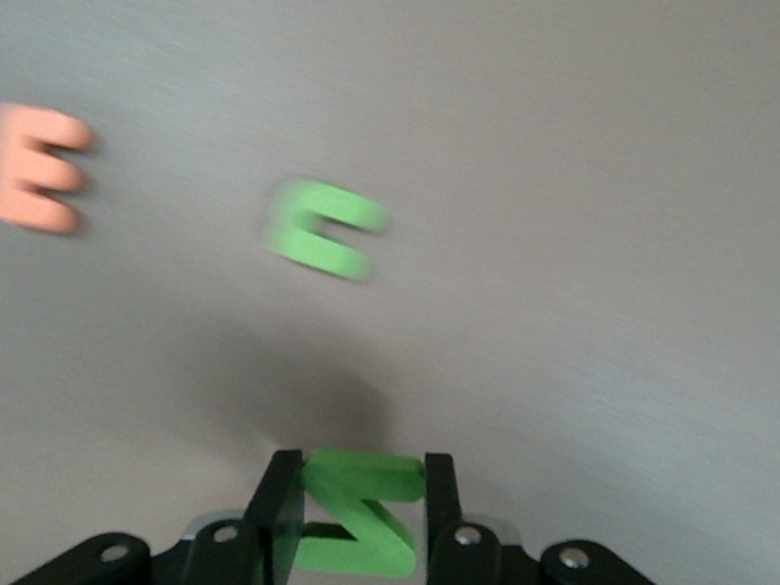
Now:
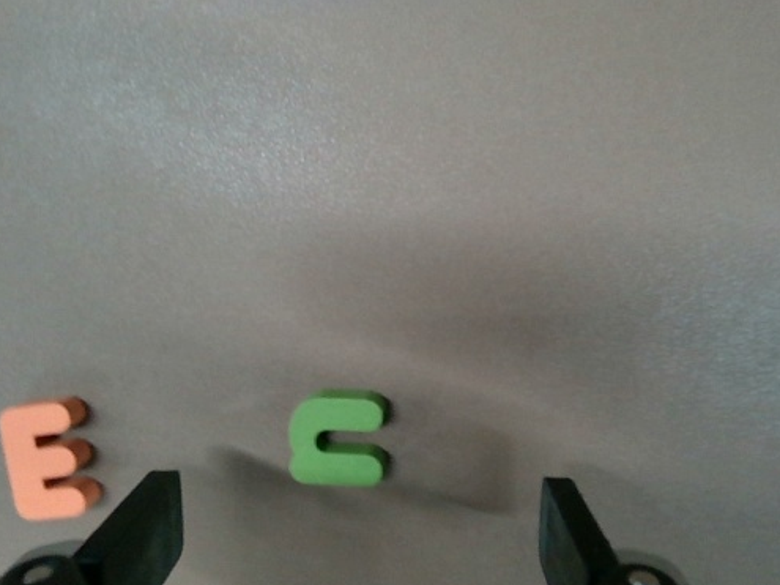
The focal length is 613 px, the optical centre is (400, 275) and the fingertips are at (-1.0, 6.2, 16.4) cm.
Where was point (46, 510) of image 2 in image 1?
[18, 212]
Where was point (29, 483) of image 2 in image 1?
[11, 182]
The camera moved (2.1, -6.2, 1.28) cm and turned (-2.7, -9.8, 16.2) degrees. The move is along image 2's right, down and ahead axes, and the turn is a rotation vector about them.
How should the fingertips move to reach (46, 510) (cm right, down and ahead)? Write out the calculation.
In image 1: (18, 212)
Lens distortion: small
Corrected for the turn = (18, 212) rotated by (2.7, 9.8, -16.2) degrees = (143, 276)
Parallax in y = 276 - 510 = -234 px
Pixels from centre = 276 - 275 = 1 px
Depth = (focal length * move down - pixels from centre * move ahead) / parallax = (613 * (-6.2) - 1 * 1.28) / (-234) = (-3800.6 - 1.28) / (-234) = -3801.88 / (-234) = 16.2 cm
Right of the camera: about -9.5 cm
Down from the camera: about 6.3 cm
From the fingertips = (right, down, depth) - fingertips = (-9.5, 6.3, 16.2) - (-1.0, 6.2, 16.4) = (-8.5, 0.1, -0.2) cm
Between the fingers? no
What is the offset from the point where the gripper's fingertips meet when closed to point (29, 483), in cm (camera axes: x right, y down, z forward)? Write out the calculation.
In image 1: (11, 182)
Lens distortion: small
Corrected for the turn = (11, 182) rotated by (2.7, 9.8, -16.2) degrees = (130, 251)
Parallax in y = 251 - 483 = -232 px
Pixels from centre = 251 - 275 = -24 px
Depth = (focal length * move down - pixels from centre * move ahead) / parallax = (613 * (-6.2) - (-24) * 1.28) / (-232) = (-3800.6 - (-30.72)) / (-232) = -3769.88 / (-232) = 16.2 cm
Right of the camera = (x - centre x) * depth / focal length = (29 - 400) * 16.2 / 613 = -9.8 cm
Down from the camera = (y - centre y) * depth / focal length = (483 - 275) * 16.2 / 613 = 5.5 cm
From the fingertips = (right, down, depth) - fingertips = (-9.8, 5.5, 16.2) - (-1.0, 6.2, 16.4) = (-8.8, -0.7, -0.2) cm
Between the fingers? no
